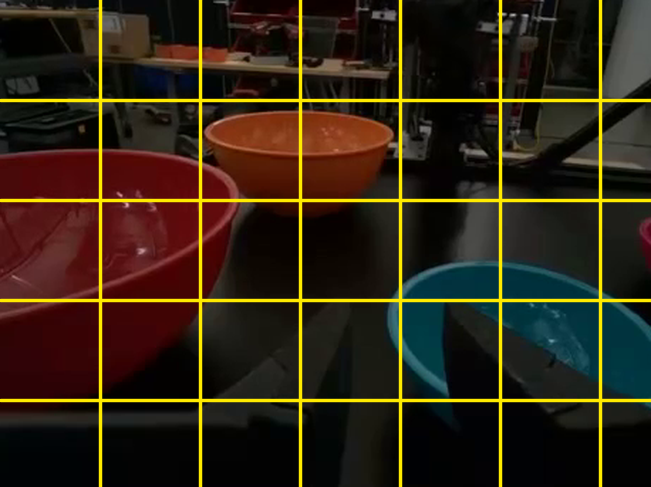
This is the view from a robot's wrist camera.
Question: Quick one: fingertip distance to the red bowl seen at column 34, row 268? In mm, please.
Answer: approximately 357 mm

